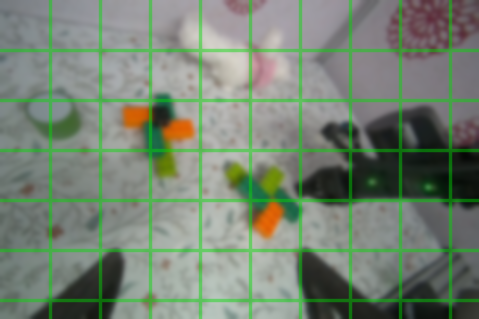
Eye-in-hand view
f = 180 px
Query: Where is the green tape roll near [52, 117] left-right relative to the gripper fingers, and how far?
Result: 237 millimetres left
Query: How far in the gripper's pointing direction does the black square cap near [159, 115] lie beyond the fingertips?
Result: approx. 267 millimetres
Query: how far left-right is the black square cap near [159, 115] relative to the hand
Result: 97 millimetres left
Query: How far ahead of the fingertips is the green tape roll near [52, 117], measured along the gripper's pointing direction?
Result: approx. 203 millimetres
